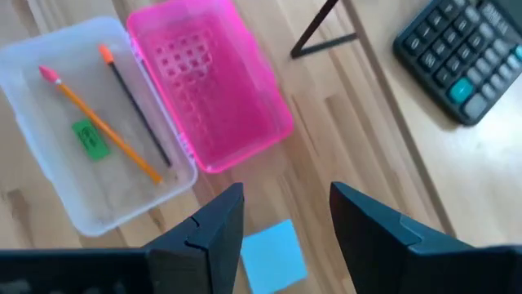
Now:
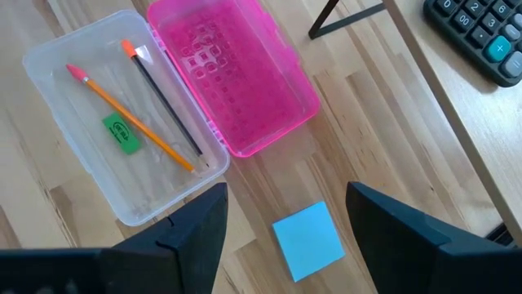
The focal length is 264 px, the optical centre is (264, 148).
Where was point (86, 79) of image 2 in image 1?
[58, 82]
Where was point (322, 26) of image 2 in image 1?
[304, 47]
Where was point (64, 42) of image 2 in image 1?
[37, 42]
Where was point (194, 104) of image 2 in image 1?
[166, 117]
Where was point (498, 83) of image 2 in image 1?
[459, 123]
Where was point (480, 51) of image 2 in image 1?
[444, 91]
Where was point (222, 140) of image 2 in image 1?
[192, 154]
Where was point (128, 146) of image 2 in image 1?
[95, 153]
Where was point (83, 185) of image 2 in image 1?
[44, 190]
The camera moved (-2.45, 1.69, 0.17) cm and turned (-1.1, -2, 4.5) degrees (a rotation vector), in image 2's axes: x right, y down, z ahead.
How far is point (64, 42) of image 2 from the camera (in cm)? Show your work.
Match in image 1: (37, 42)
Lens distortion: small
Without the rotation = (37, 42) rotated by (1.1, 2, -4.5) degrees = (43, 57)
Disparity in x = 43 - 64 = -21 px
Pixels from centre = 43 - 264 = -221 px
Depth = (focal length * move right - pixels from centre * move ahead) / disparity = (264 * (-2.45) - (-221) * 0.17) / (-21) = (-646.8 - (-37.57)) / (-21) = -609.23 / (-21) = 29.0 cm
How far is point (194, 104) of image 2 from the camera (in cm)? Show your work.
Match in image 1: (166, 117)
Lens distortion: small
Without the rotation = (166, 117) rotated by (1.1, 2, -4.5) degrees = (174, 120)
Disparity in x = 174 - 194 = -20 px
Pixels from centre = 174 - 264 = -90 px
Depth = (focal length * move right - pixels from centre * move ahead) / disparity = (264 * (-2.45) - (-90) * 0.17) / (-20) = (-646.8 - (-15.3)) / (-20) = -631.5 / (-20) = 31.6 cm
